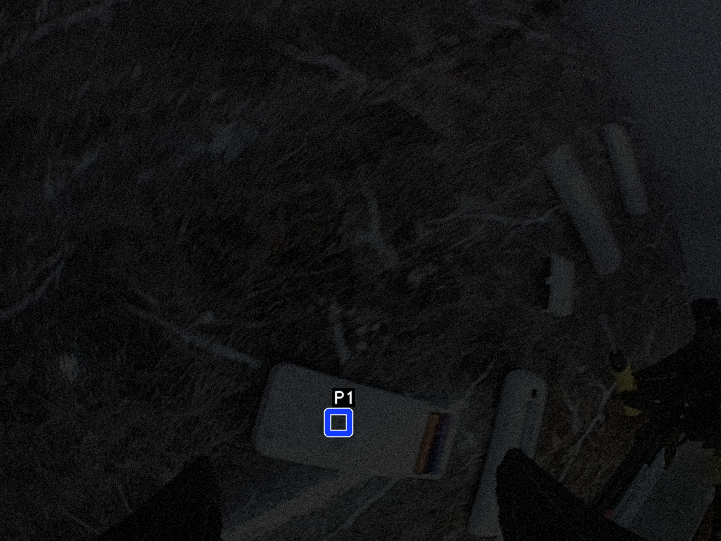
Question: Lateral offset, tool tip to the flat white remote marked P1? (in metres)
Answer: left 0.010

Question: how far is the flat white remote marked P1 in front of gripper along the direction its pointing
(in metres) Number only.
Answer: 0.098

